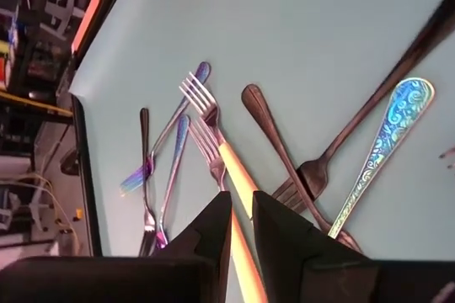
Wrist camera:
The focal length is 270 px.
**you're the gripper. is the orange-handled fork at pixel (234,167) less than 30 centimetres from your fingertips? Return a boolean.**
True

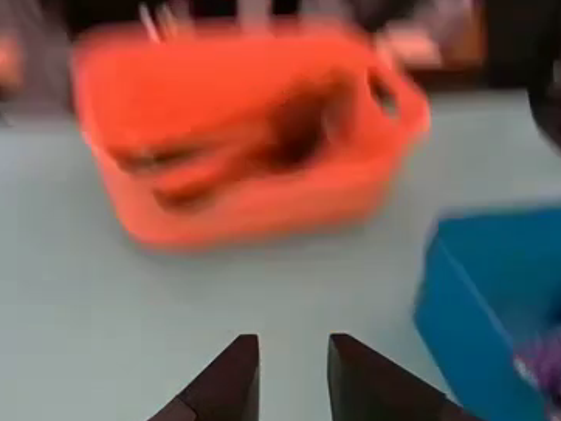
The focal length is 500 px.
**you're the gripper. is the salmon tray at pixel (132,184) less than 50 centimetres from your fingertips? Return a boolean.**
True

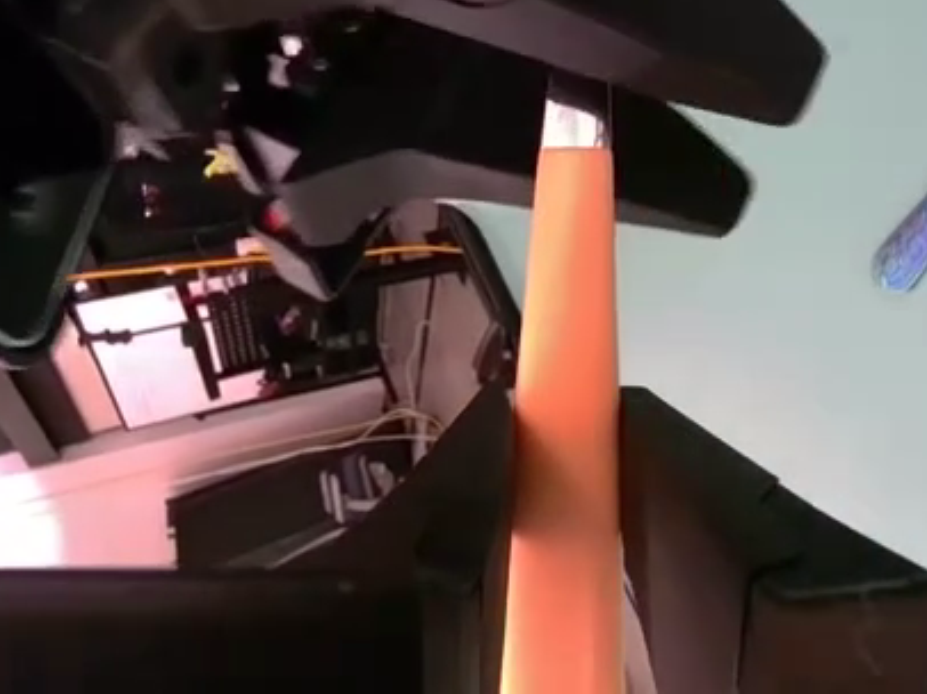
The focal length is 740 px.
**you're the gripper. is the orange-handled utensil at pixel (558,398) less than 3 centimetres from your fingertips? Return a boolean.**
True

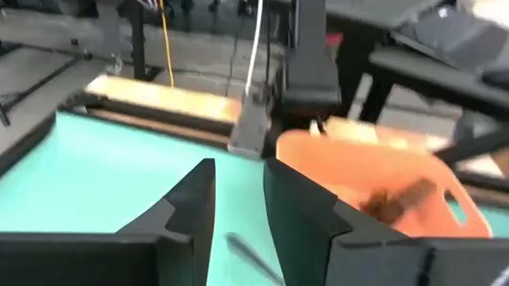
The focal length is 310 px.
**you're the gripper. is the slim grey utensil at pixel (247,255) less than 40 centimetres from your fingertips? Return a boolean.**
True

